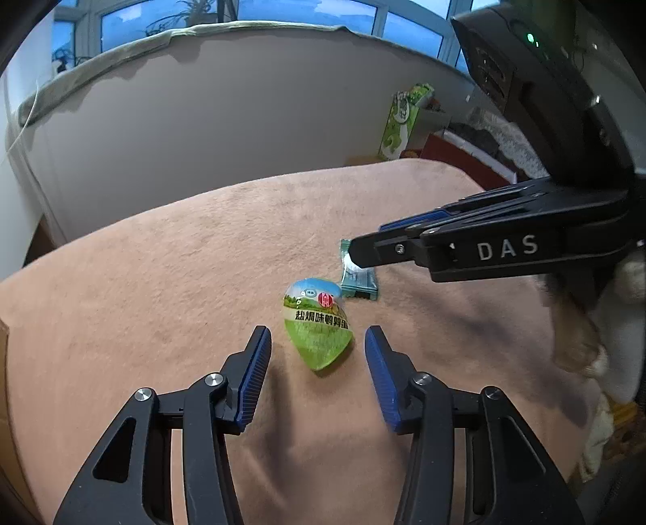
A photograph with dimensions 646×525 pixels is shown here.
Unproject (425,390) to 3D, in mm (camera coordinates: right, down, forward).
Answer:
(36, 41, 71)

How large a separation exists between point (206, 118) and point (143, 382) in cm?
57.6

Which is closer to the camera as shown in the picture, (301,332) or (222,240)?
(301,332)

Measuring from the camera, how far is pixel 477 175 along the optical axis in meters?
0.571

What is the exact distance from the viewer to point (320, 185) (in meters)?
0.233

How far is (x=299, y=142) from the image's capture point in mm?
646

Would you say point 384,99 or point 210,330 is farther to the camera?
point 384,99

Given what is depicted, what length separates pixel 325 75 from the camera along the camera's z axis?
0.507 metres

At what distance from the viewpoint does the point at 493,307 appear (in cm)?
16.8

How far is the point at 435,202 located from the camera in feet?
0.813

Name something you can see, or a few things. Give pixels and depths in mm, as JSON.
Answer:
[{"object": "green snack pouch", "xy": [319, 327], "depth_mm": 122}]

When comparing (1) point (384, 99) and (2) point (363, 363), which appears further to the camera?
(1) point (384, 99)

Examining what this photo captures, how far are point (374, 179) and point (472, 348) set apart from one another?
195 mm

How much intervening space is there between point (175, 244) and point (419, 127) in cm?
77.9

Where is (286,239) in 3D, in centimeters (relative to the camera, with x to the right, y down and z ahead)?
(-2.4, -2.2, 18.4)

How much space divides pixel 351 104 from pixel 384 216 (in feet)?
1.936

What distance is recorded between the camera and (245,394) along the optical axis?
0.075 m

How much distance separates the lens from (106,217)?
487 mm
